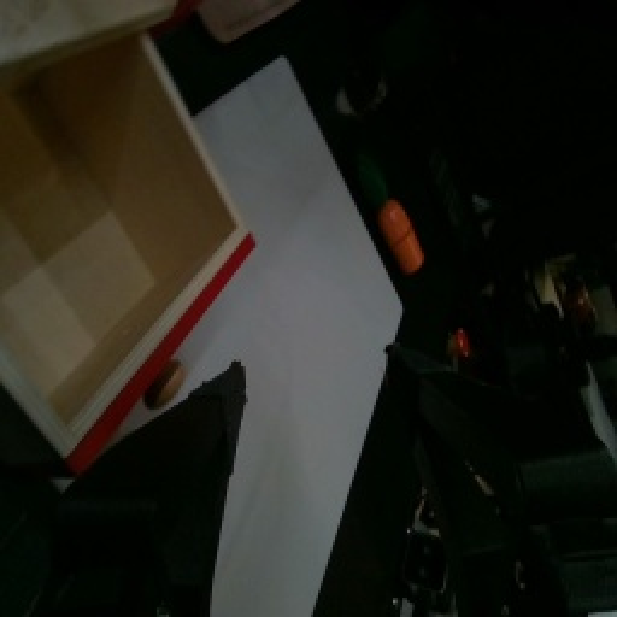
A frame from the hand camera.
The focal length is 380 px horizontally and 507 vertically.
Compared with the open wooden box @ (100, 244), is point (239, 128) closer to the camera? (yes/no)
No.
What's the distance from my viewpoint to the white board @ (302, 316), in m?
0.336
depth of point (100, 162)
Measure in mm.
207
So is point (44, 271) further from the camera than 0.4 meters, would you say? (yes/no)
No.
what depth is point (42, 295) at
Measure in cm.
19.0
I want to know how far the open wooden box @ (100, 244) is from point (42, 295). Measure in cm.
3.7
